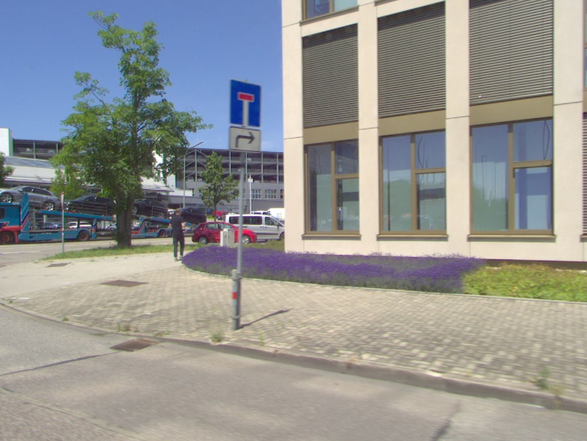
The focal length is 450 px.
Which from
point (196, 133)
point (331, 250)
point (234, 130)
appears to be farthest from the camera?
point (196, 133)

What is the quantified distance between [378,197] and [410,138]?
6.65ft

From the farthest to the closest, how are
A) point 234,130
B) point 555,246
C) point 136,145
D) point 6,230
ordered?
point 6,230 → point 136,145 → point 555,246 → point 234,130

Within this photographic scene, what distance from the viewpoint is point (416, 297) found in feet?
29.2

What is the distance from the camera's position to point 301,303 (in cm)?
862

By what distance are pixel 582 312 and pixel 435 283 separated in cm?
256

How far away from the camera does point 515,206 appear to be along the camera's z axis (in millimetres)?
12348

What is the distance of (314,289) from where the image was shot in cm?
1010

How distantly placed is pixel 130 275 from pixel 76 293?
2.70 meters

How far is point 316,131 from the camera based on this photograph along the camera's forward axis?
50.3ft

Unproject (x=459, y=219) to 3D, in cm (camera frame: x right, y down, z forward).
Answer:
(473, -1, 1285)

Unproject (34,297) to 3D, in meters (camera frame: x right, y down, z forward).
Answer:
(-5.81, 1.65, 10.08)

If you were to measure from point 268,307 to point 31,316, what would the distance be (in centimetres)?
440

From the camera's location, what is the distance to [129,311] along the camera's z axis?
27.7ft

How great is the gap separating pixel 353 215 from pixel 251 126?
909 cm

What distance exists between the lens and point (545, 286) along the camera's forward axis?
9.02 meters

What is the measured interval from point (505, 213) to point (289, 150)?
7170 millimetres

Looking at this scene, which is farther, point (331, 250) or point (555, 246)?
point (331, 250)

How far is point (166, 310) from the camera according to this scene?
27.8ft

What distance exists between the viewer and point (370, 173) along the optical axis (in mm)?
14241

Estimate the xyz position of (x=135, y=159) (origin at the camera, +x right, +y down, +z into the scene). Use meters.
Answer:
(-8.23, -3.03, 23.59)

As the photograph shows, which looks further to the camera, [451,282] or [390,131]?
[390,131]
